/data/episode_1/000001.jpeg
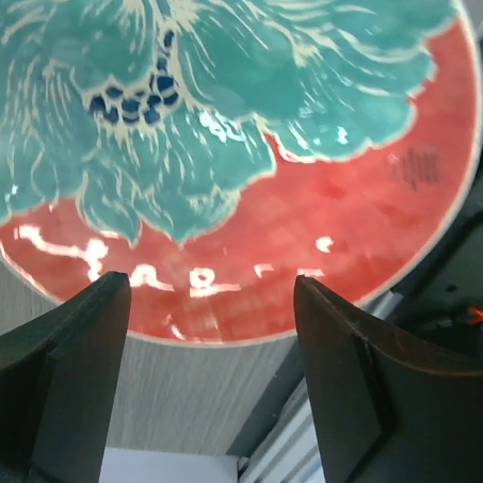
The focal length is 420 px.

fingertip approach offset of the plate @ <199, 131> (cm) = 6
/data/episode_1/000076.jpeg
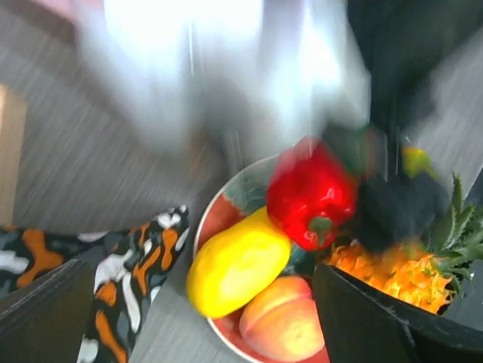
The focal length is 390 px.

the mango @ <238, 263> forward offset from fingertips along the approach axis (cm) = 10
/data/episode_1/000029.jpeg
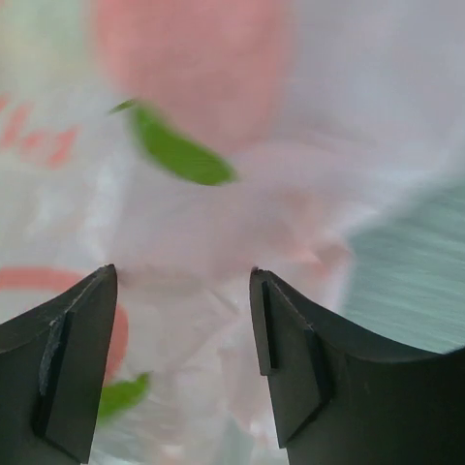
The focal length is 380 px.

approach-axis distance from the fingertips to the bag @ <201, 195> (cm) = 9
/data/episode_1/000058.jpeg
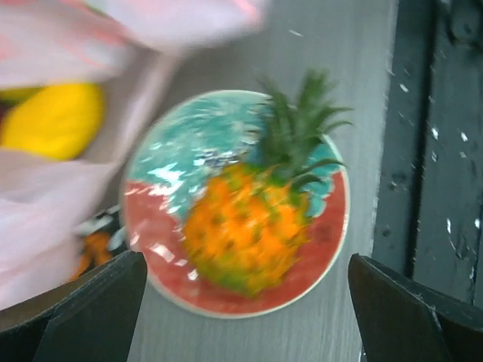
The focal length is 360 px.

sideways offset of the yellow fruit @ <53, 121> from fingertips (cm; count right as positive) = -19
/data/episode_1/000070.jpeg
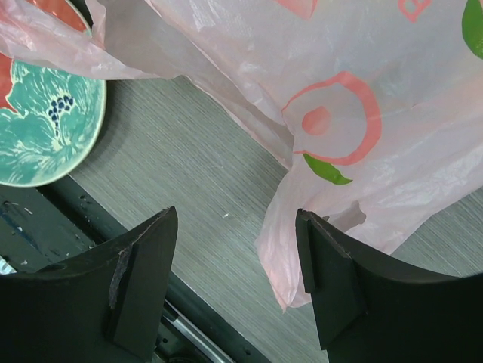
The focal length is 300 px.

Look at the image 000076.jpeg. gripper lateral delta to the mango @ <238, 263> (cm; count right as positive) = 3
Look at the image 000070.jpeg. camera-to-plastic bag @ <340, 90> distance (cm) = 18
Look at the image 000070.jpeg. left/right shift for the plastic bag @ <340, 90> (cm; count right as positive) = 6
